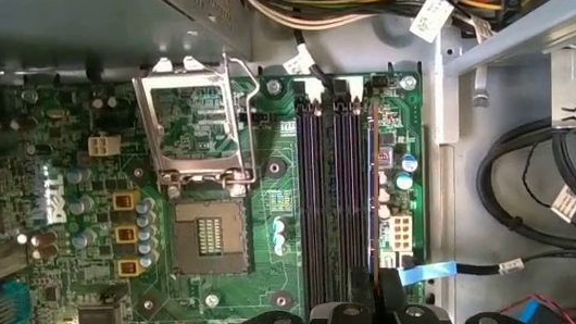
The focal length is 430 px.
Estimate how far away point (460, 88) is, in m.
0.24
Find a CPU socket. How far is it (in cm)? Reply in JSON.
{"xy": [208, 236], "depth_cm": 23.6}
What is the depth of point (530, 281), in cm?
25.4
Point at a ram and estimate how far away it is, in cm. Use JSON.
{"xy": [371, 213], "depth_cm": 22.7}
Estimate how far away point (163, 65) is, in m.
0.20
